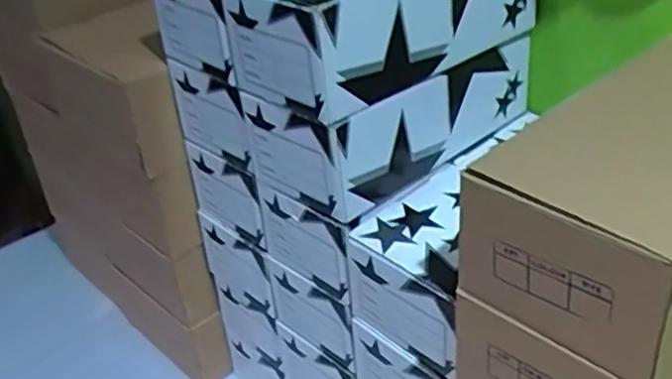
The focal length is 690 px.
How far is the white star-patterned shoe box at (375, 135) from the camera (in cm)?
64.6
